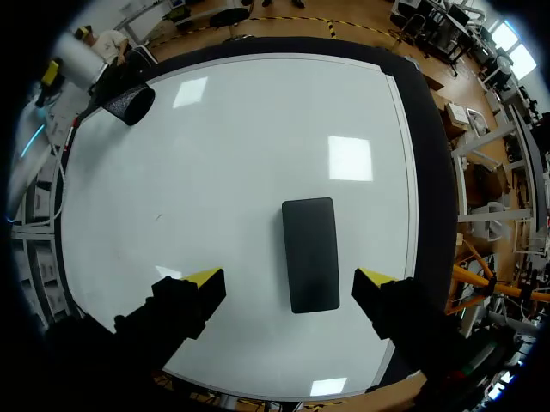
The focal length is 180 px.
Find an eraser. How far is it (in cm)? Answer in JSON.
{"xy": [309, 233], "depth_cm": 15.4}
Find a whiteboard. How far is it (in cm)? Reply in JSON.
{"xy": [240, 154], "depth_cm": 20.4}
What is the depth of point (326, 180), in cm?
19.9
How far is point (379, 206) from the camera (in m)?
0.195
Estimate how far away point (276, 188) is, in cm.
20.0
